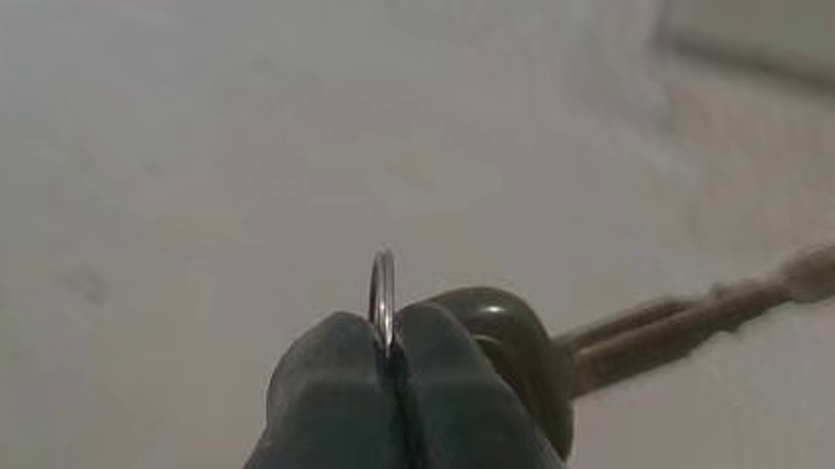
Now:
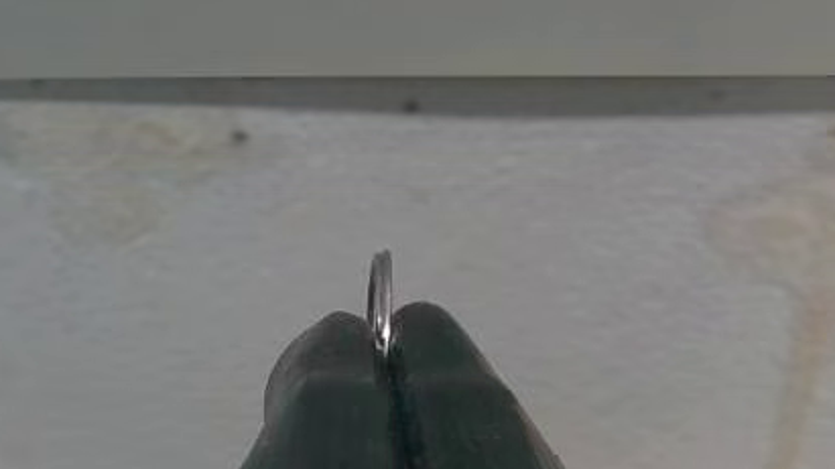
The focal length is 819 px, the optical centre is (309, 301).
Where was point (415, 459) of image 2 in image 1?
on the gripper
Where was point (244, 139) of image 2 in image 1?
out of view
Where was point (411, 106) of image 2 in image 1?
out of view
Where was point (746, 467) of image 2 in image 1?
out of view
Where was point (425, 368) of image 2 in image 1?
on the gripper
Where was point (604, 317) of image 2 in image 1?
out of view
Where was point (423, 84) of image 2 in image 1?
out of view
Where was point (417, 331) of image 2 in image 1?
on the gripper
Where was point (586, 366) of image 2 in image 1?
out of view
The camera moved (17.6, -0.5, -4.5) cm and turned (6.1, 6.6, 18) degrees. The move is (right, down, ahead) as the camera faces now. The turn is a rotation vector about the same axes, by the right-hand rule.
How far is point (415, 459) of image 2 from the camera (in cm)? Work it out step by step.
Same point in image 1: it moves with the camera, so can't triangulate
Depth by eye ≈ 6.9 cm
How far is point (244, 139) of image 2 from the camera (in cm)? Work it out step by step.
Same point in image 1: out of view, so can't triangulate
Depth by eye ≈ 26.1 cm
